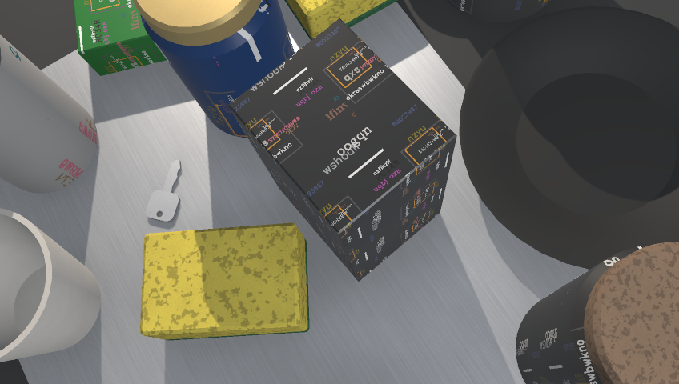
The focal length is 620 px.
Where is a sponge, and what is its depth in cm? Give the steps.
Location: (225, 282)
Edges: (219, 228), (226, 336)
Apparent span = √((226 − 219)² + (336 − 228)²) = 108 px
Physical span ≈ 5.9 cm
Depth = focal length × physical span / apparent span = 620 × 5.9 / 108 = 33.9 cm
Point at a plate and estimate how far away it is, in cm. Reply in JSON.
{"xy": [578, 133], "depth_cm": 37.7}
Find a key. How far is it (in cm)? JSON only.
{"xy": [166, 198], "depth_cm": 39.0}
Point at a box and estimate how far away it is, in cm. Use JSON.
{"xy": [349, 146], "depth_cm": 26.1}
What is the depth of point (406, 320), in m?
0.358
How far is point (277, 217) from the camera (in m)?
0.383
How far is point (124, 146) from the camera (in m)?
0.408
